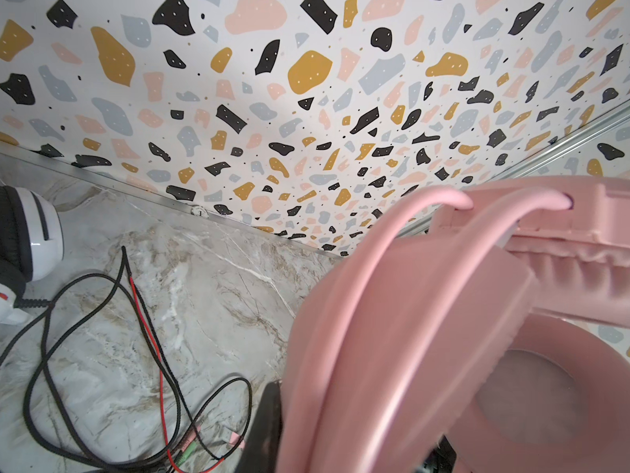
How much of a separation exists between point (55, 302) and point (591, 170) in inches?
42.46

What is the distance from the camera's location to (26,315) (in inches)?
10.19

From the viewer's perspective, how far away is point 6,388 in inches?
9.54

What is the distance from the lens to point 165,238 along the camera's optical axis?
45.7 centimetres

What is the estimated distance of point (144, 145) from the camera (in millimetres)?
421

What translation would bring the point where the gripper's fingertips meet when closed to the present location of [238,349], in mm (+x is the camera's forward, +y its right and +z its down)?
(378, -134, 141)

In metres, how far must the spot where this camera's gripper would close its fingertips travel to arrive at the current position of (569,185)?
0.12

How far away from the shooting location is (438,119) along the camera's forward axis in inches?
21.90

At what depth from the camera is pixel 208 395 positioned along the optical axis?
39.3 centimetres

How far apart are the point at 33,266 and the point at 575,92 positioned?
3.072 feet

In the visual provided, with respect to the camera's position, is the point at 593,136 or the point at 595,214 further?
the point at 593,136

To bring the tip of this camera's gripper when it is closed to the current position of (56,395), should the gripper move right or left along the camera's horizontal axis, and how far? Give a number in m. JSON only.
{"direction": "left", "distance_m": 0.279}

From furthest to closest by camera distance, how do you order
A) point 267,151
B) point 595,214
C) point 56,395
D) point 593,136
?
1. point 593,136
2. point 267,151
3. point 56,395
4. point 595,214

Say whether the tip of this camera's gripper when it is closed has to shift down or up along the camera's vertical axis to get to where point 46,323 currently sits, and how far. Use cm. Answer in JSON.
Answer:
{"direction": "down", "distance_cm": 4.1}

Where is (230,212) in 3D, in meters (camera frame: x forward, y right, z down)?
(0.617, -0.205, -0.052)

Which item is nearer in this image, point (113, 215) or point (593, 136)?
point (113, 215)

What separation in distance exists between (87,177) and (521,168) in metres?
0.99

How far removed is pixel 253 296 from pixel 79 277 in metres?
0.30

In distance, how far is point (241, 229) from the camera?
63.2cm

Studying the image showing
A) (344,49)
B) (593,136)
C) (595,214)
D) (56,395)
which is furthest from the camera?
(593,136)

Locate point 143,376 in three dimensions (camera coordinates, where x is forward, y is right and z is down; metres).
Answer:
(0.338, -0.238, 0.181)

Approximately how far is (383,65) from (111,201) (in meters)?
0.48

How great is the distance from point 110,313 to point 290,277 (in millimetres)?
400

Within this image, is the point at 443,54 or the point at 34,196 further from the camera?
the point at 443,54

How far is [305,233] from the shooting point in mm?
787

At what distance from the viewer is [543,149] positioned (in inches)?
29.02

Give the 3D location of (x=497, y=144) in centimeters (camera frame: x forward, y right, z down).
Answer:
(67.3, 42.5, -20.1)
